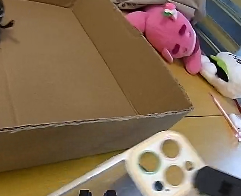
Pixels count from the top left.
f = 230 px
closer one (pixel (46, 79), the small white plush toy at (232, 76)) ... pixel (46, 79)
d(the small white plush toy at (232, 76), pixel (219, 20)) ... 12.6 inches
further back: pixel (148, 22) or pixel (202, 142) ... pixel (148, 22)
